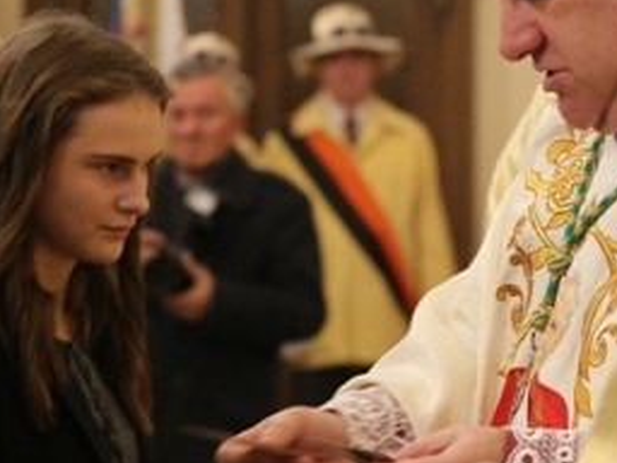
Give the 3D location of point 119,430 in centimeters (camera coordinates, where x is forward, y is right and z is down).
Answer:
(316, -24, 25)

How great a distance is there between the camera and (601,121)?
3022mm

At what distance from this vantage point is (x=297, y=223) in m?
6.43

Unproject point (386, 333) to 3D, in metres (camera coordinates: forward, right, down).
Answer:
(8.52, 0.27, 0.35)

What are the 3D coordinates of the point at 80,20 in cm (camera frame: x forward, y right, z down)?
(332, -31, -28)

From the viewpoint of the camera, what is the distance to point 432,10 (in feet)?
39.5

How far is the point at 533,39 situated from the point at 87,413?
2.34 ft

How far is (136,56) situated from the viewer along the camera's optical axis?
324 centimetres

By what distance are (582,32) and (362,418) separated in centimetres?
56

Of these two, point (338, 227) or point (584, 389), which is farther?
point (338, 227)

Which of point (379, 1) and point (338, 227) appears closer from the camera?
point (338, 227)

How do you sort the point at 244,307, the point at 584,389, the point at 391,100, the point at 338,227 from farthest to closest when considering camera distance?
the point at 391,100 → the point at 338,227 → the point at 244,307 → the point at 584,389

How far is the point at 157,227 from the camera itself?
6.49 meters

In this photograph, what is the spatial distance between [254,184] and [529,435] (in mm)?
3665

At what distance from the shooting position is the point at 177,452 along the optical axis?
5992 mm

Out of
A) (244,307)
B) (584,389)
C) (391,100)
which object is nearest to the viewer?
(584,389)

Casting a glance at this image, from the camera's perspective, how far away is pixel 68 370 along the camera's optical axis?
309cm

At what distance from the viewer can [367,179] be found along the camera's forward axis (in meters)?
9.06

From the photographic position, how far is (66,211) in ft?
10.2

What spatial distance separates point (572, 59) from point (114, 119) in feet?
1.98

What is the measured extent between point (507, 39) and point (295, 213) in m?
3.46

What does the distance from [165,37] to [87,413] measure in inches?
271
